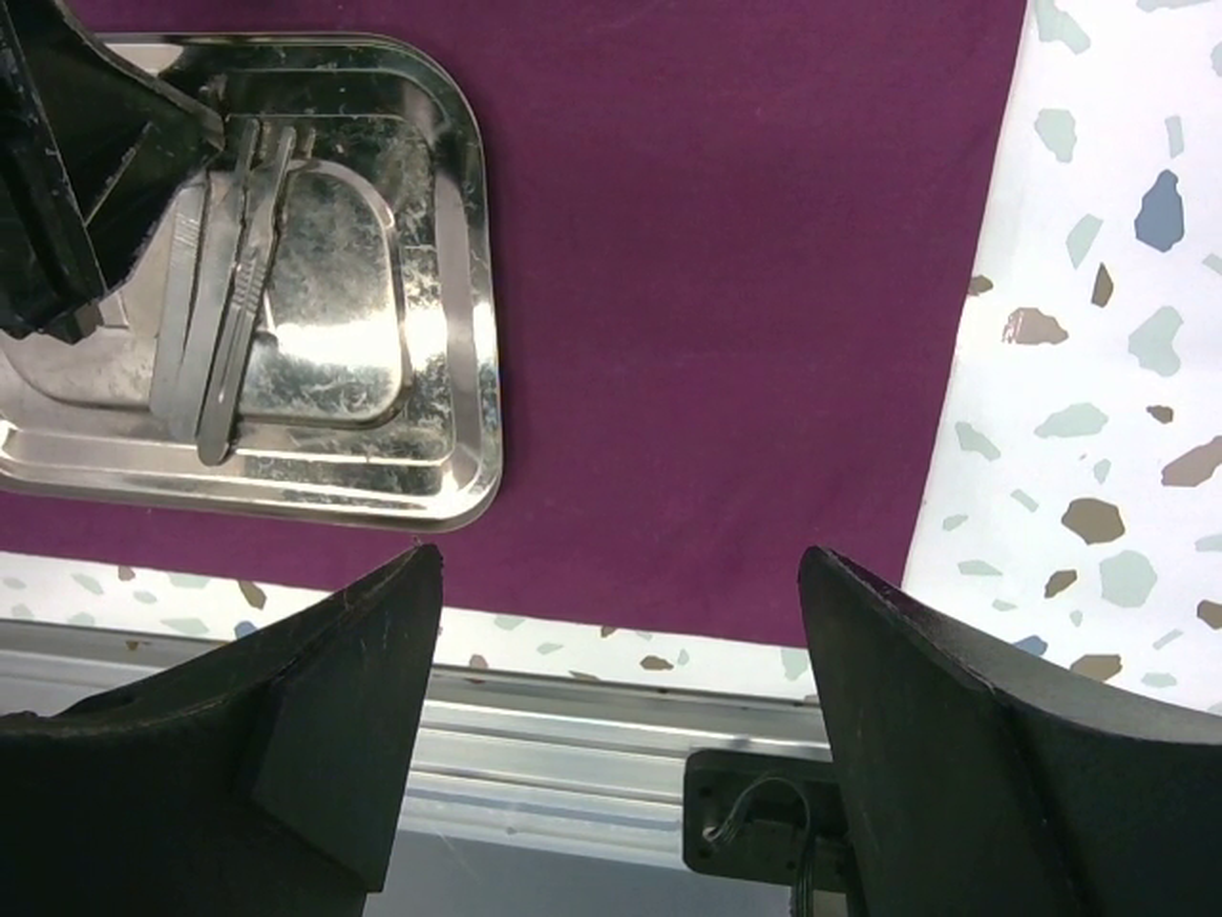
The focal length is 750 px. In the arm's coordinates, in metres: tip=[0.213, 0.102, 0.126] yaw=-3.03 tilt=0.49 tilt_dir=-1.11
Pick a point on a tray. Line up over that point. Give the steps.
Tray: at (468, 287)
Spot straight below the gripper: (683, 389)
Gap right in the image ≈ -0.072 m
Gap up in the image ≈ 0.032 m
Image right, in the arm's axes = (cos(yaw), sin(yaw)) = (cos(-3.03), sin(-3.03)) = (-0.994, -0.111)
Image up, in the arm's axes = (-sin(yaw), cos(yaw)) = (0.111, -0.994)
Move = gap right * image right + gap up * image up = -0.072 * (-0.994, -0.111) + 0.032 * (0.111, -0.994) = (0.075, -0.024) m
Target = tip + move = (0.213, 0.102) + (0.075, -0.024) = (0.288, 0.078) m
Length of the move = sqrt(0.075^2 + (-0.024)^2) = 0.079 m
Lined up to begin with (within 0.02 m)? 0.079 >= 0.02, so no
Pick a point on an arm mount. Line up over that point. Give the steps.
Arm mount: at (764, 822)
Spot straight below the gripper: (683, 389)
Gap right in the image ≈ 0.041 m
Gap up in the image ≈ -0.199 m
Image right, in the arm's axes = (cos(yaw), sin(yaw)) = (cos(-3.03), sin(-3.03)) = (-0.994, -0.111)
Image up, in the arm's axes = (-sin(yaw), cos(yaw)) = (0.111, -0.994)
Move = gap right * image right + gap up * image up = 0.041 * (-0.994, -0.111) + (-0.199) * (0.111, -0.994) = (-0.063, 0.193) m
Target = tip + move = (0.213, 0.102) + (-0.063, 0.193) = (0.150, 0.295) m
Length of the move = sqrt((-0.063)^2 + 0.193^2) = 0.203 m
Lined up to begin with (within 0.02 m)? 0.203 >= 0.02, so no
